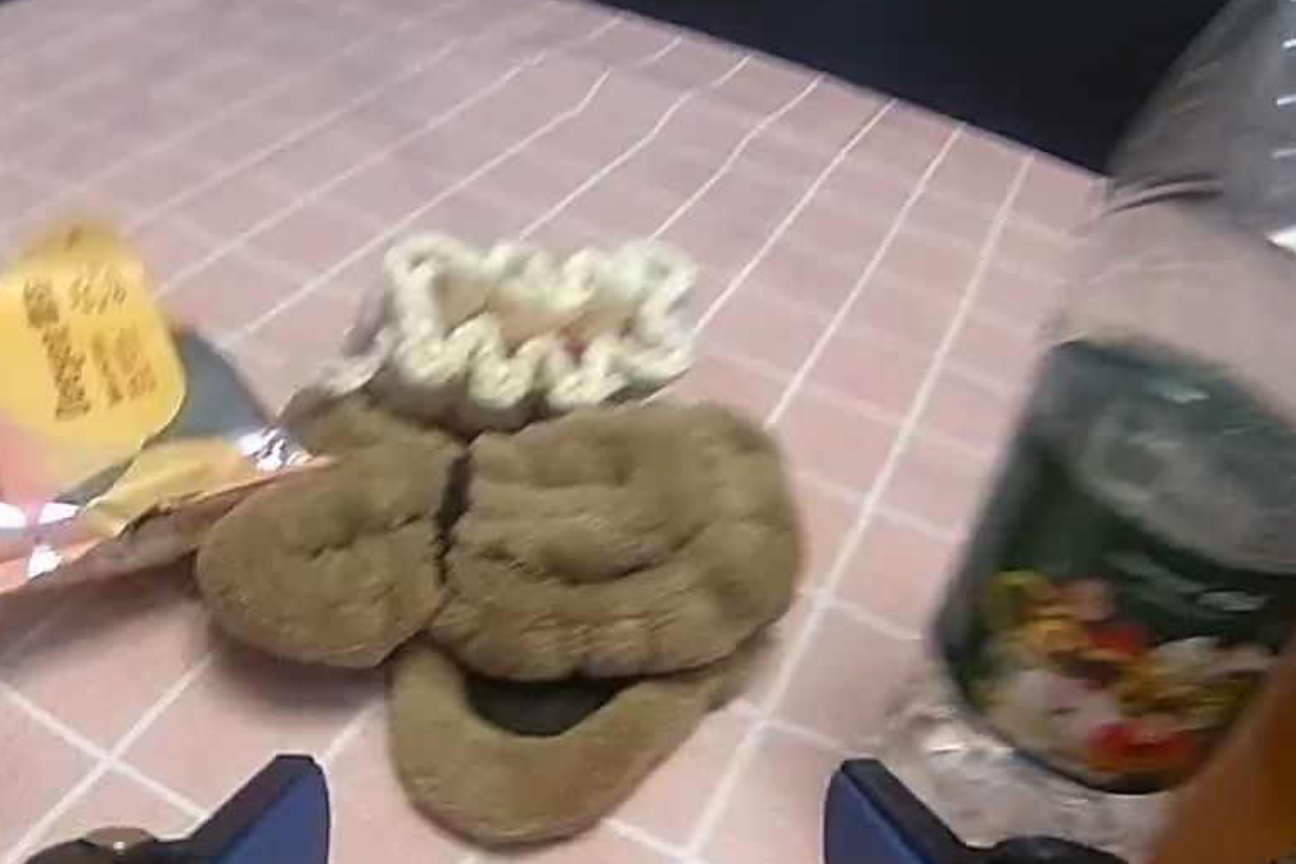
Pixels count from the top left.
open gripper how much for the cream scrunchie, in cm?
4.6
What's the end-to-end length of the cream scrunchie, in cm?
8.2
